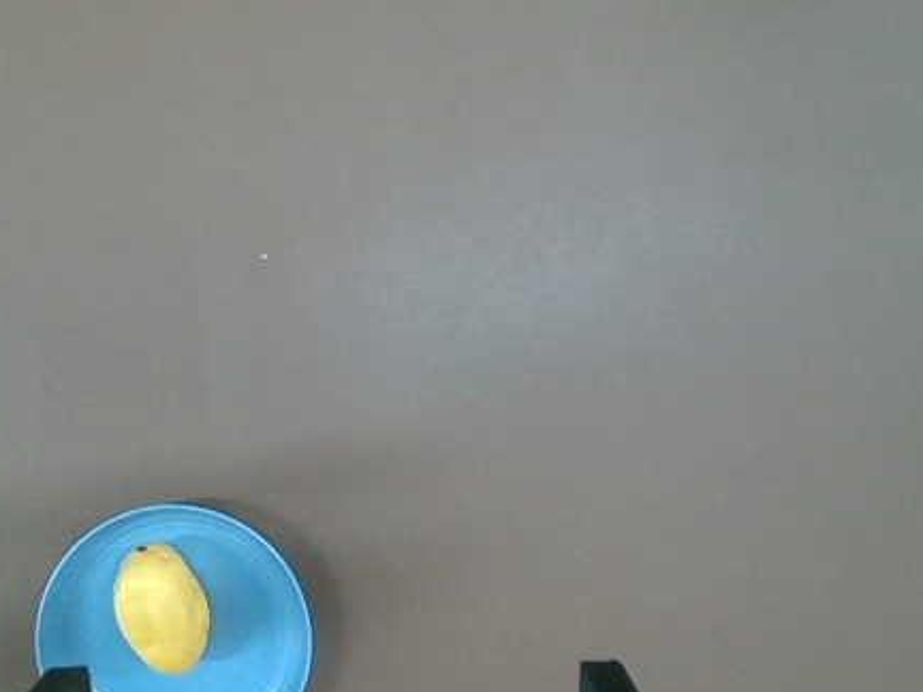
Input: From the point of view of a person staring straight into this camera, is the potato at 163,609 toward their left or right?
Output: right
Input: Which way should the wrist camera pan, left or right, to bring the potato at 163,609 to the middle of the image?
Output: left
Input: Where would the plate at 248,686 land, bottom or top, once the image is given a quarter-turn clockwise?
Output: top
